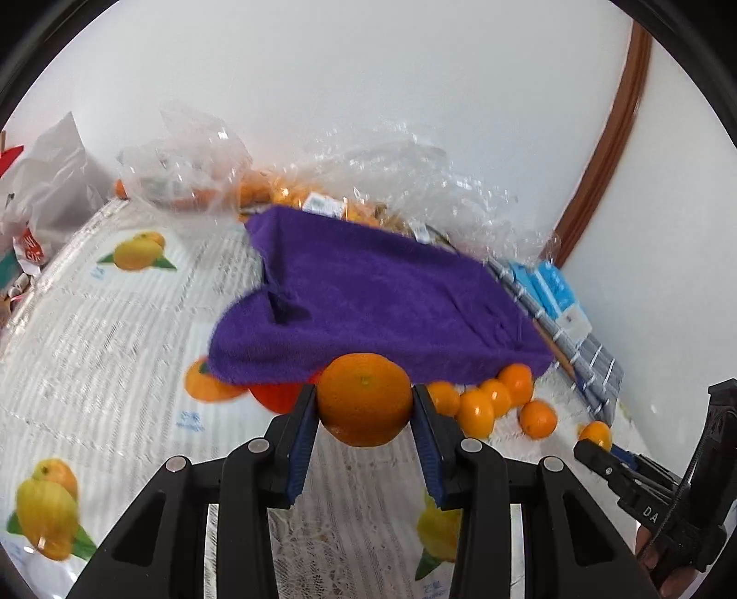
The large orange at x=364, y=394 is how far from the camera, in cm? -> Close to 10.2 cm.
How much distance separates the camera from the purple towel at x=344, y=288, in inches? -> Its depth is about 11.1 in.
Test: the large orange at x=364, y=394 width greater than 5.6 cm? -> no
